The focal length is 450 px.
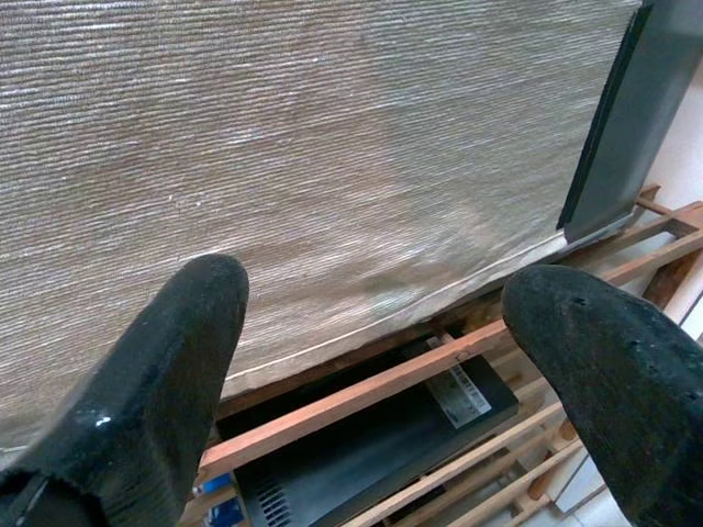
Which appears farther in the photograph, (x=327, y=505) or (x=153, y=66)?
(x=327, y=505)

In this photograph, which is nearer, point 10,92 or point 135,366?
point 135,366

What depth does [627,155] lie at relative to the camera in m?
0.260

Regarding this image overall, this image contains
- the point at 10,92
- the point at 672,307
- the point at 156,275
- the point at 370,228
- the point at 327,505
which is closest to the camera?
the point at 10,92

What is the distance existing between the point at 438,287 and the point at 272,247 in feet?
0.358

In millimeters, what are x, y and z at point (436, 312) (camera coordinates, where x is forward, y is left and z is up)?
(261, -52, -35)

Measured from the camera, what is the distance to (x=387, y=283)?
0.224 m

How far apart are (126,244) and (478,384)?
35.8cm

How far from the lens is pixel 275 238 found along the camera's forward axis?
175 mm

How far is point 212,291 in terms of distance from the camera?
82 millimetres

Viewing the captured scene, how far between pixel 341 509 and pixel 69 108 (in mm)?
342

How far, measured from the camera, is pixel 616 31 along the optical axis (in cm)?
19.5

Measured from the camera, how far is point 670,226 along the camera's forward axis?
35.5 cm

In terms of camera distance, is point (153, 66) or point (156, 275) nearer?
point (153, 66)

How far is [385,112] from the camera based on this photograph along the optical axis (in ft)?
0.541

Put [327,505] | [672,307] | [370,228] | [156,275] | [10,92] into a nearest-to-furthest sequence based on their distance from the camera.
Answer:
[10,92]
[156,275]
[370,228]
[327,505]
[672,307]

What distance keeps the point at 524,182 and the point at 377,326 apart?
0.358 ft

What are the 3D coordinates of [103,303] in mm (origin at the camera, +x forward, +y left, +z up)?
(157, 89, -18)

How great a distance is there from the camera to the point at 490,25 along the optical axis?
0.540 ft

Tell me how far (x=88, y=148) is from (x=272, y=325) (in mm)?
109

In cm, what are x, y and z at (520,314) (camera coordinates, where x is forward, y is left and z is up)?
(9.7, -3.8, -1.4)

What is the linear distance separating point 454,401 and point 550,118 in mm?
281

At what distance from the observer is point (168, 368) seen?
6.2 cm
